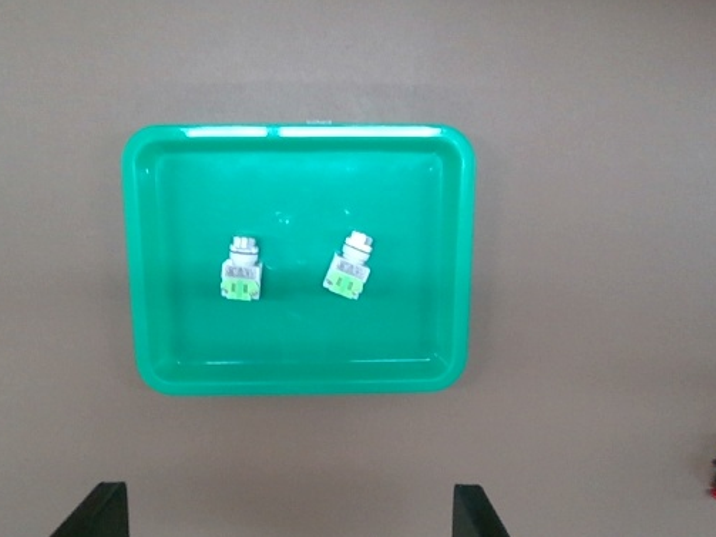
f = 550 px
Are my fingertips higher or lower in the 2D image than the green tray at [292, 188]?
Lower.
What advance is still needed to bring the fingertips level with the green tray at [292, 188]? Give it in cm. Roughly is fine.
40 cm.
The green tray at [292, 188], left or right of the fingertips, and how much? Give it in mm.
25 mm to the left.
